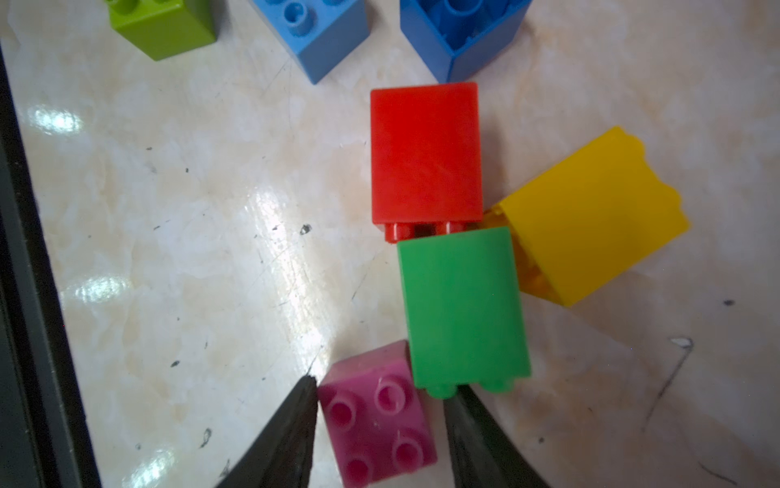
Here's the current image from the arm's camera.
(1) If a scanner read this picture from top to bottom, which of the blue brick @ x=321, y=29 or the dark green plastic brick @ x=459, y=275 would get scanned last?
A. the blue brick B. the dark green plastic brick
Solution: B.
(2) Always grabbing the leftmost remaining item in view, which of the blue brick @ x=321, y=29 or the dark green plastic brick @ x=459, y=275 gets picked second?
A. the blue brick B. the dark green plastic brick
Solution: B.
